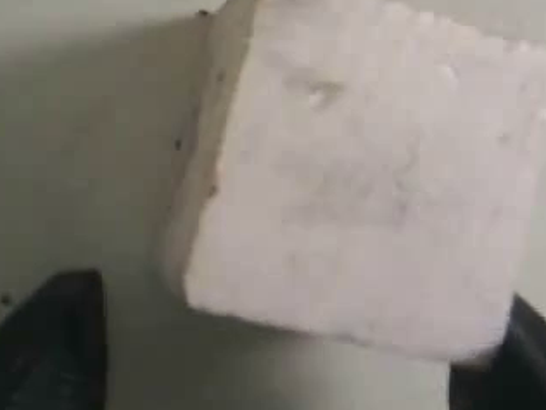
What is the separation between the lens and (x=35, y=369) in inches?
3.61

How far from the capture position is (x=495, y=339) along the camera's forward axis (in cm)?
10.1

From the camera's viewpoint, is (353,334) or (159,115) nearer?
(353,334)

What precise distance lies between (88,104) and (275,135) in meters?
0.04

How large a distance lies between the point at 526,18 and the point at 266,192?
0.07 meters

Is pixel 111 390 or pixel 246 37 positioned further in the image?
pixel 111 390

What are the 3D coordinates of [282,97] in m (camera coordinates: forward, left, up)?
(0.095, -0.001, 0.012)

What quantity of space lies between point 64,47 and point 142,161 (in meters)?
0.02

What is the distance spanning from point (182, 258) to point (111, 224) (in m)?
0.03

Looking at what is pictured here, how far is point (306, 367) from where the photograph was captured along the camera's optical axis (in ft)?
0.45

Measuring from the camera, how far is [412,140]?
0.10m

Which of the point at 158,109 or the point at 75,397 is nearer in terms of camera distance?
the point at 75,397

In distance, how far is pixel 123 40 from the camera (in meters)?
0.13

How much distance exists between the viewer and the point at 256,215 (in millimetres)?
95

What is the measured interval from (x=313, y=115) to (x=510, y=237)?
1.09 inches

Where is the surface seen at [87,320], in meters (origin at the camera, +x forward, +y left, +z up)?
(0.109, 0.023, -0.014)

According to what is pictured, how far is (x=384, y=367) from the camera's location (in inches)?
5.55

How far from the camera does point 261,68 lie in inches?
3.73

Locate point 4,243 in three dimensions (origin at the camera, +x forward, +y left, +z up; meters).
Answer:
(0.126, 0.039, -0.005)

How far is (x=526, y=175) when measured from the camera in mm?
101

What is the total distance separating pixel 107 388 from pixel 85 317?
26mm
